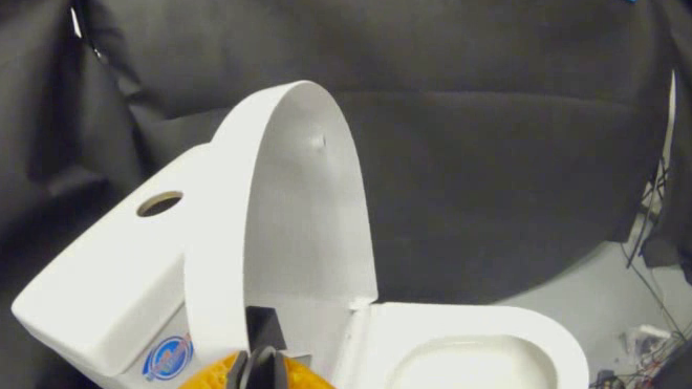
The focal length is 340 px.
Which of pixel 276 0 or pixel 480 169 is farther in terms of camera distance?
pixel 480 169

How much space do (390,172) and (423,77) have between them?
0.731 ft

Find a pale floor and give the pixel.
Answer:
(596, 299)

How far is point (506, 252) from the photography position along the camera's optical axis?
868 mm

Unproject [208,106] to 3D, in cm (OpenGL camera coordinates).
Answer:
(-23.0, 18.2, -54.7)

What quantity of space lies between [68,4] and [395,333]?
2.493ft

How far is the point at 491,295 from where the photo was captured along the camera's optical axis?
95.8cm

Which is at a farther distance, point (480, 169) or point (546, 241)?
point (546, 241)

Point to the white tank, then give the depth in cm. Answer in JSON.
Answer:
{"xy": [113, 288], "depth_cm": 18.6}

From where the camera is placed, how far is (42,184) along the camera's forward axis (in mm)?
286

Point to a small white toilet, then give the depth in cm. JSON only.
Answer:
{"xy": [480, 383], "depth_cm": 46.5}

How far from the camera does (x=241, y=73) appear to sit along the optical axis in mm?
533

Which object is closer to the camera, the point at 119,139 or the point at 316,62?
the point at 119,139

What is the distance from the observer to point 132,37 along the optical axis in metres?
0.430

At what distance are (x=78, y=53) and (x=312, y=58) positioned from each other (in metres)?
0.387

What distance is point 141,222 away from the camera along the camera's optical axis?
262 mm

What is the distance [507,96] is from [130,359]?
75.5cm

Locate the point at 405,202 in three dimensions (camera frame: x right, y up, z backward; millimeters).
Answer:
(126, -18, -718)

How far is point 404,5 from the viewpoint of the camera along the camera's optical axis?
508mm

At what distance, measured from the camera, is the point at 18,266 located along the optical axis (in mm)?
244
